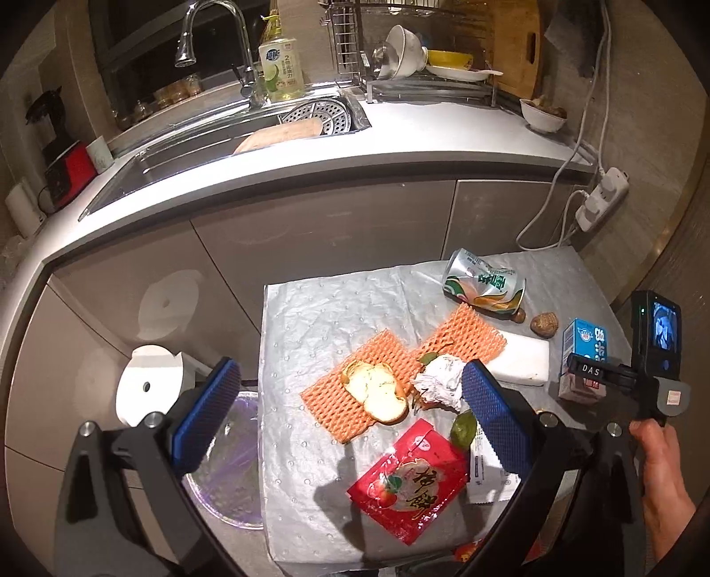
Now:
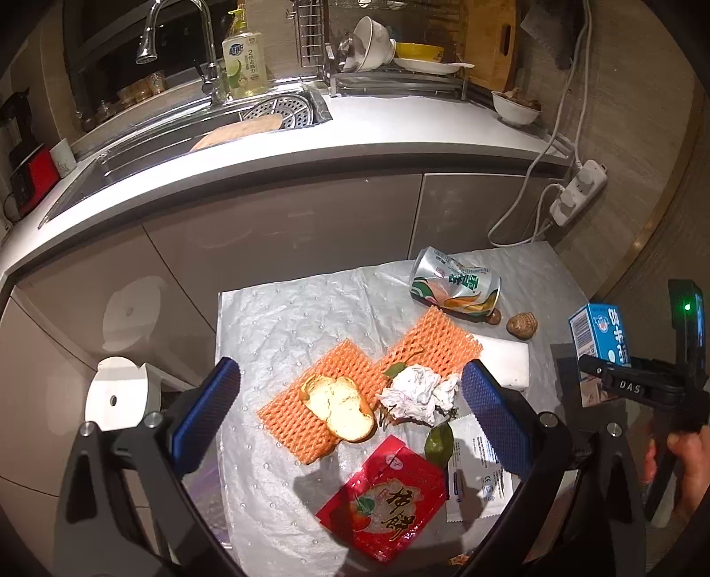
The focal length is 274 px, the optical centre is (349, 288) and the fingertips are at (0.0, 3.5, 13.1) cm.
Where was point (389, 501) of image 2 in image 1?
[415, 480]
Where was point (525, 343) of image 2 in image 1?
[546, 341]
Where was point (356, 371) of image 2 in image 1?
[393, 359]
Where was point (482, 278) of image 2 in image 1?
[509, 278]
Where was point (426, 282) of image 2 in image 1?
[458, 281]
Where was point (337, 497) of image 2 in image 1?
[367, 475]
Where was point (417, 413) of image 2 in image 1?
[446, 398]
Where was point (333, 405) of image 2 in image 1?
[370, 389]
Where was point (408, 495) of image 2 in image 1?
[433, 475]
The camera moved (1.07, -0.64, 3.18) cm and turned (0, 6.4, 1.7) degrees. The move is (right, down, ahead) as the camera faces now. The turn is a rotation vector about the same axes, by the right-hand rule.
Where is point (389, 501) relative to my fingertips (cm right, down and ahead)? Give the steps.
In image 1: (415, 480)
Lens distortion: too large to triangulate
Depth by eye ≈ 20.0 cm
Right of the camera ≈ 3.8 cm
Down from the camera ≈ 20.3 cm
From the fingertips = (right, down, depth) − fingertips = (3.8, 20.3, 20.0) − (0.0, 3.5, 13.1) = (3.8, 16.8, 6.9) cm
Is that point where the fingertips would close? no
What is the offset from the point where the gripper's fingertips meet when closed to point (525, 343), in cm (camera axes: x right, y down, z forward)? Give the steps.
In image 1: (546, 341)
Lens distortion: too large to triangulate
Depth by eye ≈ 28.4 cm
Right of the camera ≈ 21.8 cm
Down from the camera ≈ 6.9 cm
From the fingertips = (right, down, depth) − fingertips = (21.8, 6.9, 28.4) − (0.0, 3.5, 13.1) = (21.8, 3.4, 15.3) cm
Is that point where the fingertips would close? no
